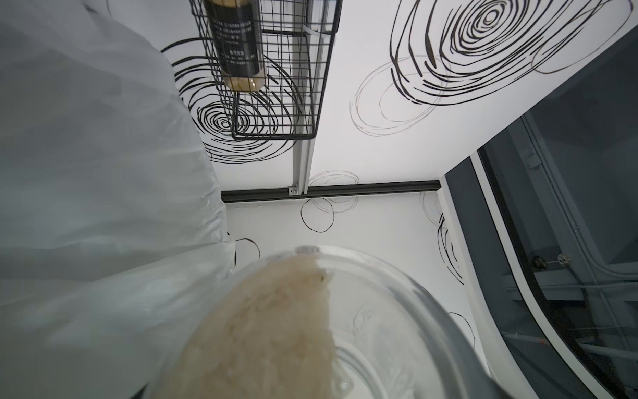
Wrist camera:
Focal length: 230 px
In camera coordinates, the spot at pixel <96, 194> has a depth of 173 mm.
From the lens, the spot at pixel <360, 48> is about 369 mm away.
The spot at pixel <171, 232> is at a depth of 216 mm.
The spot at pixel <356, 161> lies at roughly 681 mm from the camera.
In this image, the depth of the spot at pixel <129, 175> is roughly 171 mm.
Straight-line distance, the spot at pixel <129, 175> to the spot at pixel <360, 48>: 356 mm.
